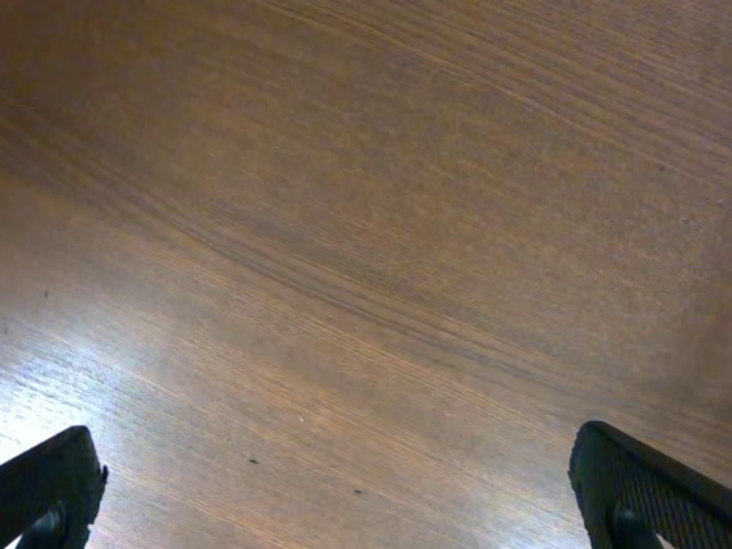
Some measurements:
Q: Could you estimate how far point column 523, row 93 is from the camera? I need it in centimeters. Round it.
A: 31
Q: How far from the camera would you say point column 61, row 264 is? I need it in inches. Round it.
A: 14
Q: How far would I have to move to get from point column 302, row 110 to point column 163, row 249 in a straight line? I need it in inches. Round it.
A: 5
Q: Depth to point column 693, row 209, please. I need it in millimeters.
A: 308
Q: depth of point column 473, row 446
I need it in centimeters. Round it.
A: 34
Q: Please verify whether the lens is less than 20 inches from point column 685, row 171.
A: Yes.
